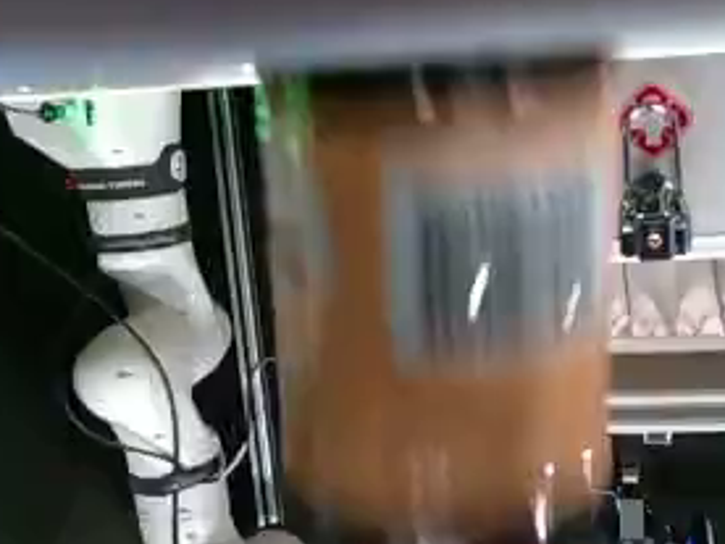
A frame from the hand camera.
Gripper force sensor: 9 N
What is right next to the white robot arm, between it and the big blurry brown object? Shiny metal vertical rails stand next to the white robot arm.
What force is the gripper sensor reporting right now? The gripper force sensor is reporting 9 N.
How far off is the iodophor bottle at pixel <445, 335> from whoever took this picture? Answer in cm. Answer in a sentence. Along the camera's viewing axis, the iodophor bottle at pixel <445, 335> is 11.3cm out.
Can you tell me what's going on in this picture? A blurry brown container with a striped label fills the middle of the view, with a white robot arm on the left and pale shelves and a small black and red device on the right.
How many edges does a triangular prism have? Nine edges
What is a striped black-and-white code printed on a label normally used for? Scanning to identify a product
